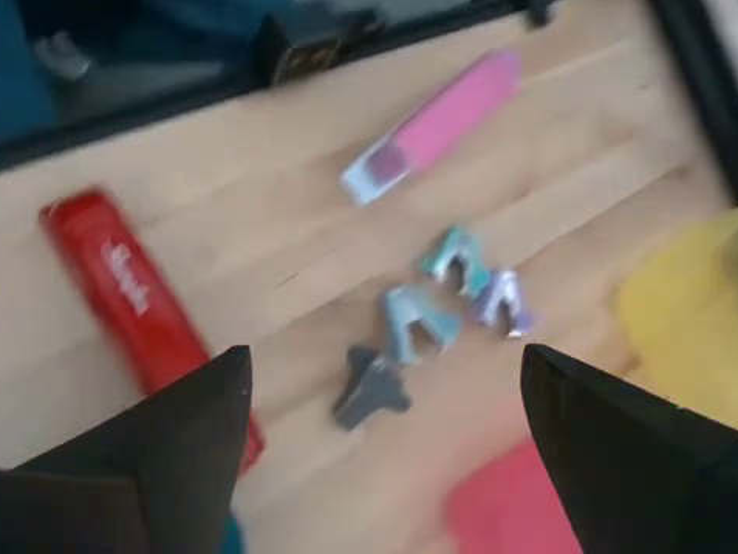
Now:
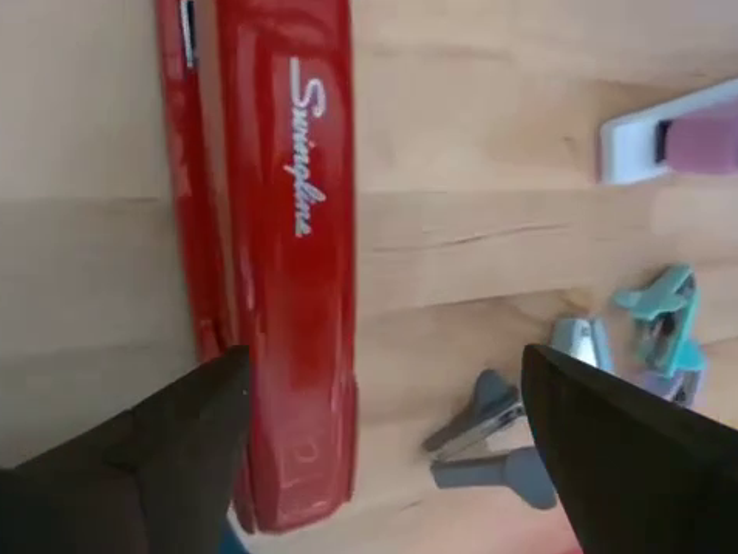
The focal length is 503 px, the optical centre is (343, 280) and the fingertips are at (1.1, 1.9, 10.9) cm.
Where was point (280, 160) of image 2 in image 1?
[114, 289]
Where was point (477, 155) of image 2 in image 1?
[265, 231]
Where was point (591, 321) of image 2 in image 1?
[404, 287]
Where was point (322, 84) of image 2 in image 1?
[124, 244]
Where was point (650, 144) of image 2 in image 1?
[371, 173]
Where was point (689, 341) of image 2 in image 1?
[478, 268]
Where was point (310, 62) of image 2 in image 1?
[110, 242]
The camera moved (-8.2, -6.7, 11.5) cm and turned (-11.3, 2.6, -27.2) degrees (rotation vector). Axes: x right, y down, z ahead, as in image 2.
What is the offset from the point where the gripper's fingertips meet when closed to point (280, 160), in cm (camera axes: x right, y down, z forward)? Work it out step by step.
Match in image 1: (114, 289)
Lens distortion: small
Without the rotation = (114, 289) rotated by (11.3, -2.6, 27.2) degrees = (124, 73)
Shift in x = 124 - 280 = -156 px
Pixels from centre = 124 - 343 = -219 px
Depth = (focal length * move right - pixels from centre * move ahead) / shift = (503 * (-8.2) - (-219) * 11.5) / (-156) = (-4124.6 - (-2518.5)) / (-156) = -1606.1 / (-156) = 10.3 cm
Right of the camera = (x - centre x) * depth / focal length = (280 - 343) * 10.3 / 503 = -1.3 cm
Down from the camera = (y - centre y) * depth / focal length = (160 - 280) * 10.3 / 503 = -2.5 cm
From the fingertips = (right, down, depth) - fingertips = (-1.3, -2.5, 10.3) - (1.1, 1.9, 10.9) = (-2.4, -4.4, -0.6) cm
Would closing now pinch that exact spot? no
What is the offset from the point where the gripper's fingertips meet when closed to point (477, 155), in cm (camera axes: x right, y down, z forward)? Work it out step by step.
Match in image 1: (265, 231)
Lens distortion: small
Without the rotation = (265, 231) rotated by (11.3, -2.6, 27.2) degrees = (295, 93)
Shift in x = 295 - 477 = -182 px
Pixels from centre = 295 - 343 = -48 px
Depth = (focal length * move right - pixels from centre * move ahead) / shift = (503 * (-8.2) - (-48) * 11.5) / (-182) = (-4124.6 - (-552)) / (-182) = -3572.6 / (-182) = 19.6 cm
Right of the camera = (x - centre x) * depth / focal length = (477 - 343) * 19.6 / 503 = 5.2 cm
Down from the camera = (y - centre y) * depth / focal length = (155 - 280) * 19.6 / 503 = -4.9 cm
From the fingertips = (right, down, depth) - fingertips = (5.2, -4.9, 19.6) - (1.1, 1.9, 10.9) = (4.1, -6.8, 8.7) cm
Would closing now pinch that exact spot? no
